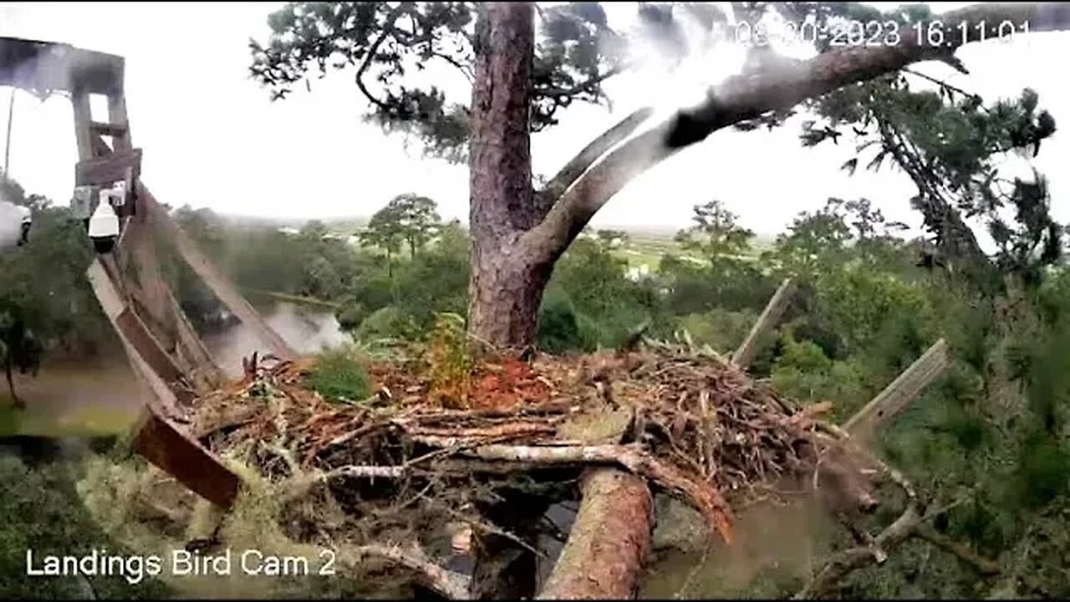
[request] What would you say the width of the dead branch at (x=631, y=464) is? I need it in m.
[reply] roughly 0.06 metres
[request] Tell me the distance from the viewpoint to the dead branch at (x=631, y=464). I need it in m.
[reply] roughly 4.88 metres
